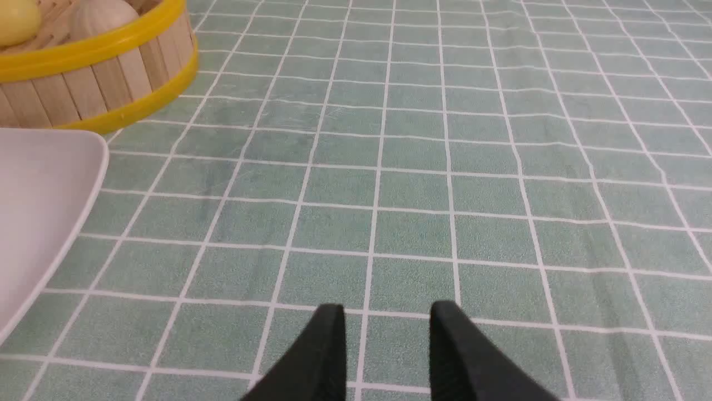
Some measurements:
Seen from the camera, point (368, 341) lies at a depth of twenty-five centimetres.
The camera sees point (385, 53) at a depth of forty-eight centimetres.
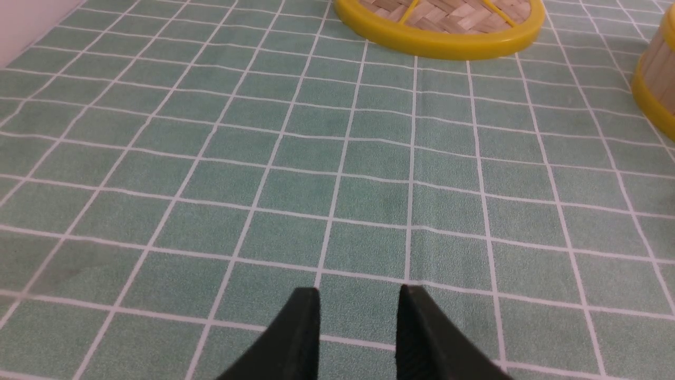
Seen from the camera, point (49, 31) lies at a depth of forty-five centimetres.
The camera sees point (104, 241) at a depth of twenty-eight centimetres.
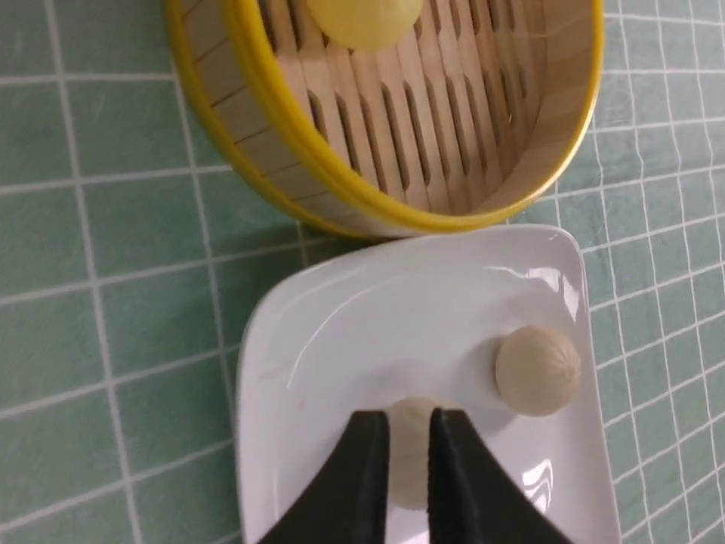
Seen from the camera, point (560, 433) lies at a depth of forty-two centimetres.
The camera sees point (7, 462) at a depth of twenty-five centimetres.
